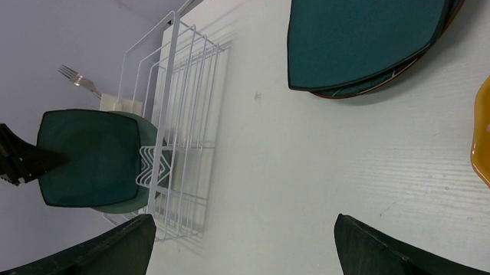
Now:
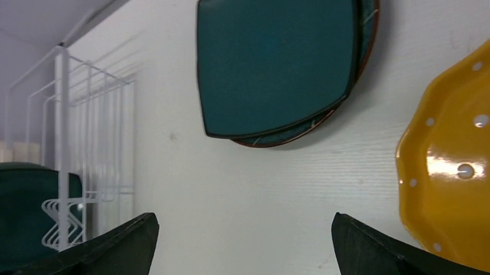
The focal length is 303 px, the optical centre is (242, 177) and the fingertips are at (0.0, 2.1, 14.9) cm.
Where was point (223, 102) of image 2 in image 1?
[309, 57]
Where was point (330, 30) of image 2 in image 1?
out of view
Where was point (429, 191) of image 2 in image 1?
out of view
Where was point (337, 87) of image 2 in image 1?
[423, 36]
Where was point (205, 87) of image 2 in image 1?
[293, 45]
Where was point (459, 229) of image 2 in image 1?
out of view
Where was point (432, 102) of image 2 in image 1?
out of view
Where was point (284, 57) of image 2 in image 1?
[374, 12]
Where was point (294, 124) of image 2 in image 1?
[374, 75]
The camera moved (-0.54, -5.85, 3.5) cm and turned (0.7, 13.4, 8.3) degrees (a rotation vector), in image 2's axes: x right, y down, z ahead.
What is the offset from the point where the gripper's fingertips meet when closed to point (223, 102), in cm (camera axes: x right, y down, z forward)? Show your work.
Same point in image 1: (309, 57)
Lens distortion: small
Without the rotation = (309, 57) rotated by (-0.7, -13.4, -8.3) degrees = (220, 60)
Disparity in y = 60 − 102 = -42 px
Pixels from centre = 60 − 177 = -117 px
Depth = (focal length × move down − pixels from centre × move ahead) ÷ disparity = (303 × (-5.85) − (-117) × 3.5) ÷ (-42) = (-1772.55 − (-409.5)) ÷ (-42) = -1363.05 ÷ (-42) = 32.5 cm
Right of the camera = (x − centre x) × depth ÷ focal length = (223 − 242) × 32.5 ÷ 303 = -2.0 cm
Down from the camera = (y − centre y) × depth ÷ focal length = (102 − 177) × 32.5 ÷ 303 = -8.0 cm
Offset = (right, down, depth) − fingertips = (-2.0, -8.0, 32.5) − (0.0, 2.1, 14.9) = (-2.0, -10.1, 17.6) cm
Between the fingers? no
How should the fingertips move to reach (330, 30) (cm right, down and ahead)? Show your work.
Same point in image 1: out of view, so can't triangulate
Depth by eye ≈ 25.1 cm
Right of the camera = (x − centre x) × depth ÷ focal length = (330 − 242) × 25.1 ÷ 303 = 7.3 cm
Down from the camera = (y − centre y) × depth ÷ focal length = (30 − 177) × 25.1 ÷ 303 = -12.2 cm
Offset = (right, down, depth) − fingertips = (7.3, -12.2, 25.1) − (0.0, 2.1, 14.9) = (7.3, -14.3, 10.2) cm
Between the fingers? no
